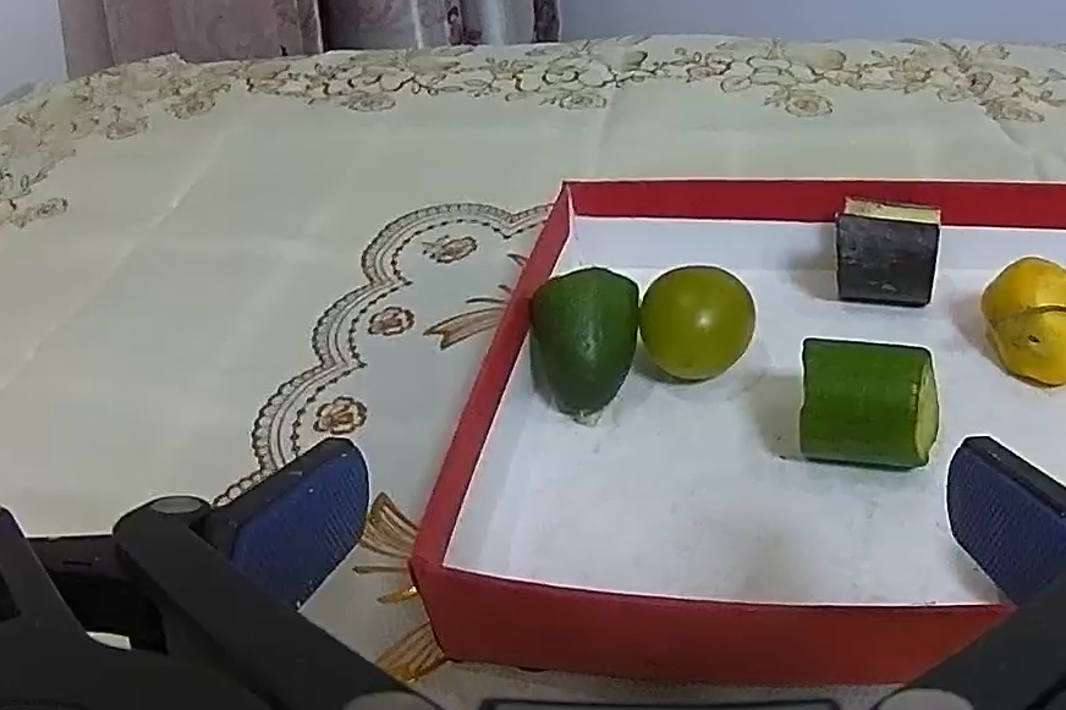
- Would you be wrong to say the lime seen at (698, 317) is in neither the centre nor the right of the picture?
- Yes.
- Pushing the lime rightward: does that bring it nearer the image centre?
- No.
